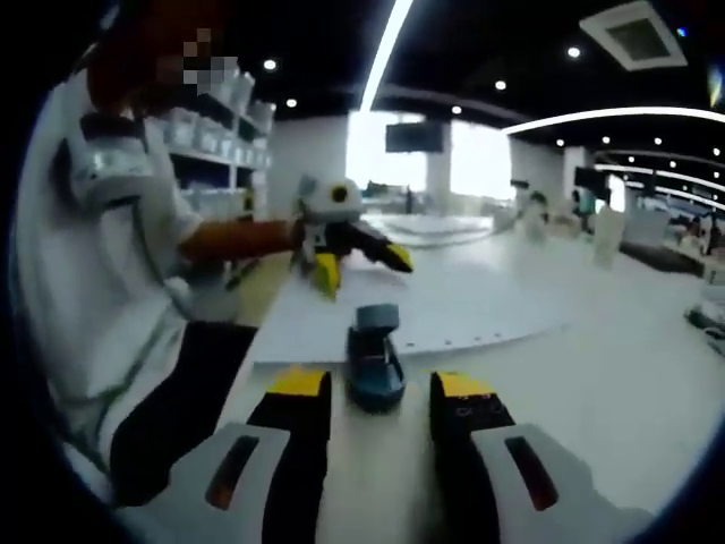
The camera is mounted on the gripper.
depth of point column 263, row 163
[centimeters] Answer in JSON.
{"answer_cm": 304}
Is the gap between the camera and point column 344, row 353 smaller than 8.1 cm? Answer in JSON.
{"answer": false}
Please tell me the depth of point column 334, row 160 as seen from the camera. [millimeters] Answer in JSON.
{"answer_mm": 4065}
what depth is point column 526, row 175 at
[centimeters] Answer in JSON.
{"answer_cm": 433}
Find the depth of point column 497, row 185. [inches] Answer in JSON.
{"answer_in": 173}
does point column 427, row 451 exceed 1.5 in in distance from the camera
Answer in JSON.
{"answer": true}
